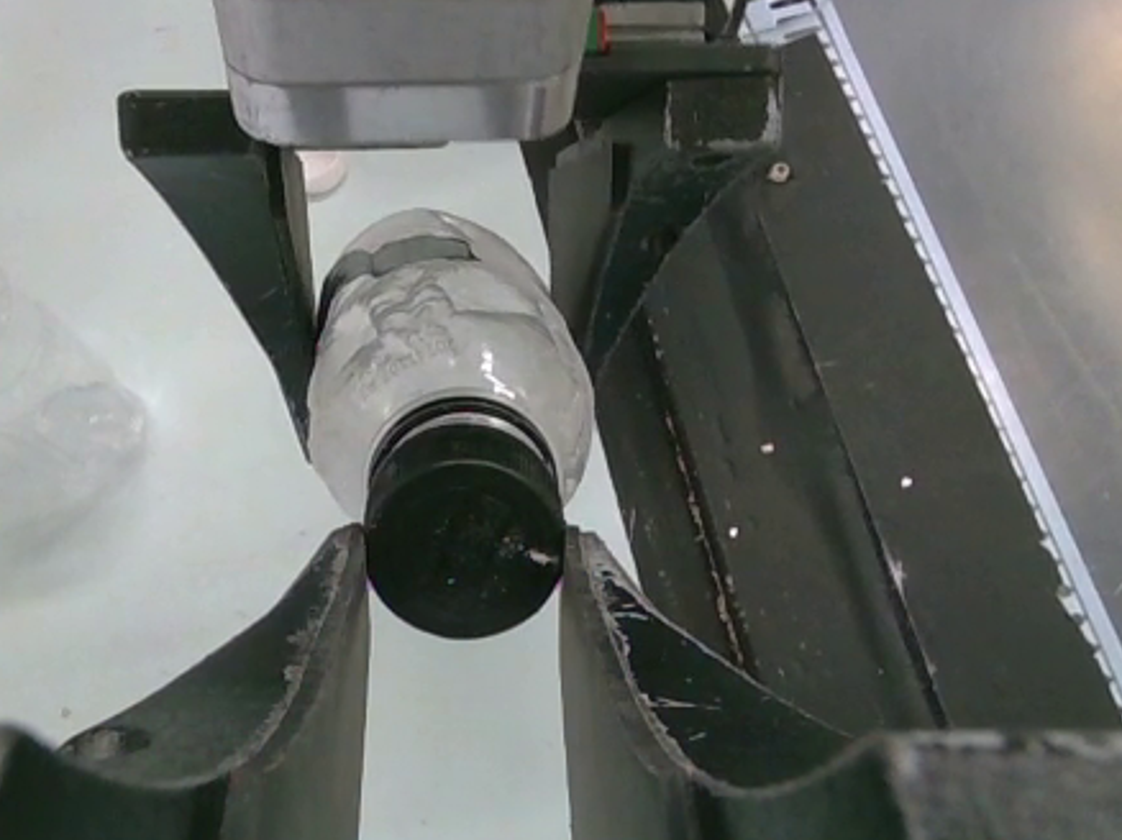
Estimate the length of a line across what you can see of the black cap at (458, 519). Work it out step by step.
Physical size ≈ 2.9 cm
Endpoints: (365, 519), (562, 519)
Apparent size = 562 - 365 = 197 px
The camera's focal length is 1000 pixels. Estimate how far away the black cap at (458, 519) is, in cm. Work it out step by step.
Distance = focal length * physical size / apparent size = 1000 * 2.9 / 197 = 14.7 cm
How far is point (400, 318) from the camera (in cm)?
19.3
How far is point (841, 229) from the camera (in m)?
0.434
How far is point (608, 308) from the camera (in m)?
0.228
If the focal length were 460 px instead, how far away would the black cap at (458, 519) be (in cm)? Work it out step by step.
Distance = focal length * physical size / apparent size = 460 * 2.9 / 197 = 6.8 cm
